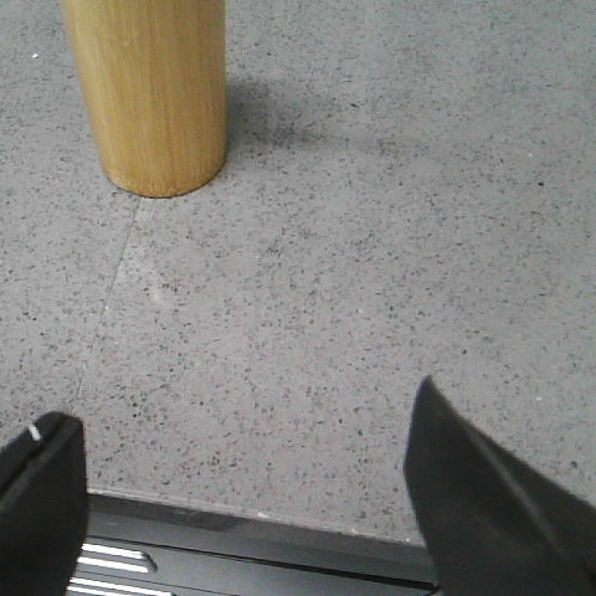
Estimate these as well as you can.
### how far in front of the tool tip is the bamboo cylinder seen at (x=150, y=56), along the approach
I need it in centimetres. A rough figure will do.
21

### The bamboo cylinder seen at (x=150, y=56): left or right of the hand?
left

